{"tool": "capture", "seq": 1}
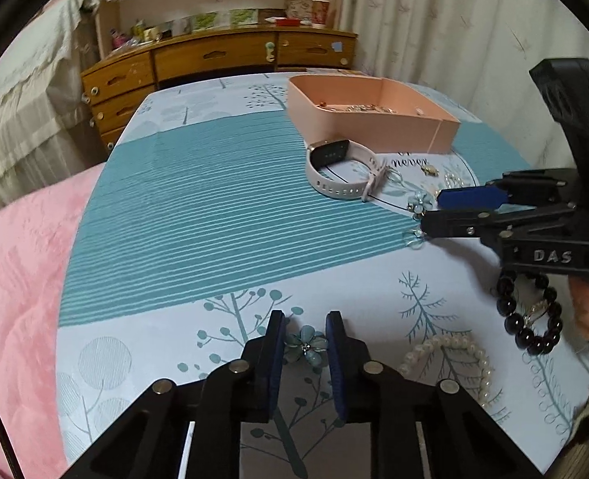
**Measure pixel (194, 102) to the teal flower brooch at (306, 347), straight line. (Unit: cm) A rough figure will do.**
36 cm

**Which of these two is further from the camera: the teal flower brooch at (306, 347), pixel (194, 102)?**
pixel (194, 102)

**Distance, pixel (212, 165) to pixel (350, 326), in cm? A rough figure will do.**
18 cm

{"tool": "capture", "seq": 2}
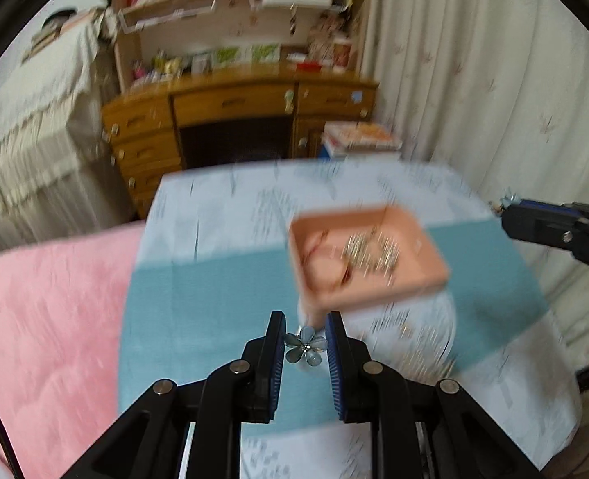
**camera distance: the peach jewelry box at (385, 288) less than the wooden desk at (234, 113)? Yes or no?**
yes

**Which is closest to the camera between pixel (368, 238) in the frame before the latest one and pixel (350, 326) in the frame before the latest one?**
pixel (350, 326) in the frame before the latest one

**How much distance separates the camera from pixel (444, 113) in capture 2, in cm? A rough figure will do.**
62 cm

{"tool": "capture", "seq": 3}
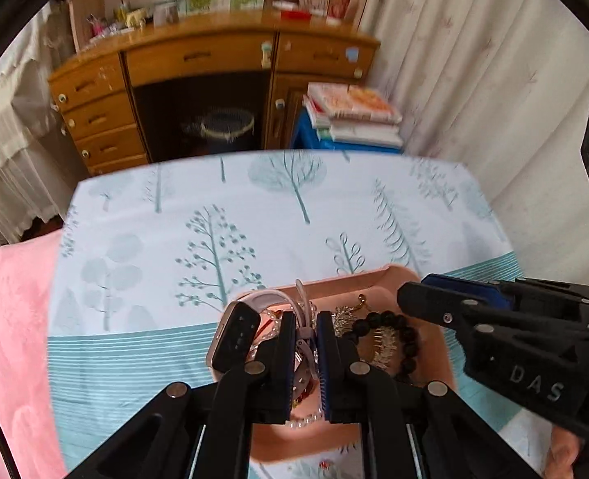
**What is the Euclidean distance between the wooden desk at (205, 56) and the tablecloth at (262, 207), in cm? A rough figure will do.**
68 cm

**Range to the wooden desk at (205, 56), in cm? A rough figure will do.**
60 cm

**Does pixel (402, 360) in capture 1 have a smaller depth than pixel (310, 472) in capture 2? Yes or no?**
yes

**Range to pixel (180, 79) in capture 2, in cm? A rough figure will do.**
89 cm

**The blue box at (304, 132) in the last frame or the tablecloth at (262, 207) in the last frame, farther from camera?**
the blue box

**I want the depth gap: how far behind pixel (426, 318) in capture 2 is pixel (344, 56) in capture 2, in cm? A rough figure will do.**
67 cm

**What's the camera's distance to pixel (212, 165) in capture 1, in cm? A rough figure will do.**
21 cm

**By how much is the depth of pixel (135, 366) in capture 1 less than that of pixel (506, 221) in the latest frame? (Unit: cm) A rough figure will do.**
26 cm

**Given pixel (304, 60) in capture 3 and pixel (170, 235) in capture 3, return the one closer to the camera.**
pixel (170, 235) in capture 3

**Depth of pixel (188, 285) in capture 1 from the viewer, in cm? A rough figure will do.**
14 cm

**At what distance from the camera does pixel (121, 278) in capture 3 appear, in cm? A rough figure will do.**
21 cm

